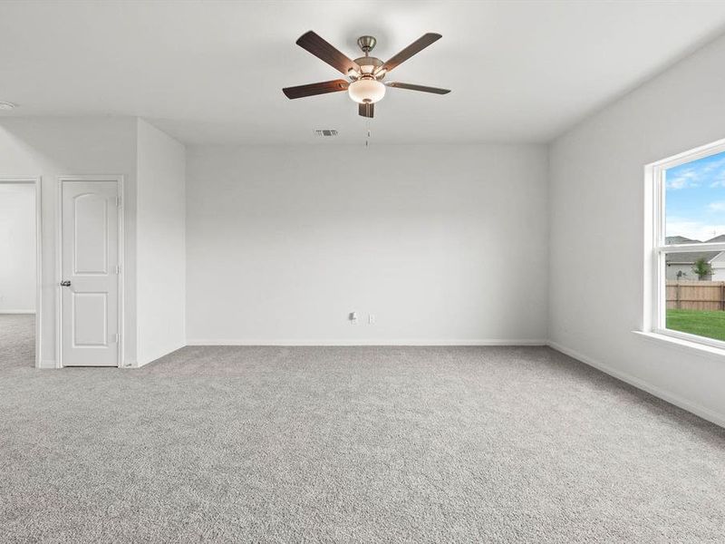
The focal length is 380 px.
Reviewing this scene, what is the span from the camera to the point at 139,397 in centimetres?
334

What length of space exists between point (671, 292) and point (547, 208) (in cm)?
225

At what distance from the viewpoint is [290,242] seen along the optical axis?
18.0 feet

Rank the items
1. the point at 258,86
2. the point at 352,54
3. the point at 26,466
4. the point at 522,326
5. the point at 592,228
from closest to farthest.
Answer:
1. the point at 26,466
2. the point at 352,54
3. the point at 258,86
4. the point at 592,228
5. the point at 522,326

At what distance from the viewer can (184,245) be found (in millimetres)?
5446

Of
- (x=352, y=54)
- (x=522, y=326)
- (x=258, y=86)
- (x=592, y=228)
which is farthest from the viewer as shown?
(x=522, y=326)

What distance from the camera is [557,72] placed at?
3.31 metres

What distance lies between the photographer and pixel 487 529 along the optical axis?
1662 millimetres

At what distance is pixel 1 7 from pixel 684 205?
533cm

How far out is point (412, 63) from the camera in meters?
3.15

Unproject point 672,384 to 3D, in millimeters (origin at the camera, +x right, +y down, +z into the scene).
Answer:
(2593, 944, 3151)

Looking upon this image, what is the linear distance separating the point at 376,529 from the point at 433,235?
425 centimetres

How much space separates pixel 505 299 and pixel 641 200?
2.21m

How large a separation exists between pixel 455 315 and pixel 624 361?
6.96 ft

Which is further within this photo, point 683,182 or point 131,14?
point 683,182

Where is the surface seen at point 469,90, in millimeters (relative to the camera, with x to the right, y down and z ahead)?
(1039, -1754, 3658)

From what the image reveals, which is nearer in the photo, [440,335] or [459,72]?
[459,72]

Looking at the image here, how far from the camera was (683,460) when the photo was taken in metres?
2.24

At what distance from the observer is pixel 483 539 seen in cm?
160

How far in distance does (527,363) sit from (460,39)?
11.4 ft

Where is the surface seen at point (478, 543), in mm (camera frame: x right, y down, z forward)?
(481, 1130, 1575)

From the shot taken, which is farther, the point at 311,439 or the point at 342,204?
the point at 342,204

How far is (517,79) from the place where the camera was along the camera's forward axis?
3.43 metres
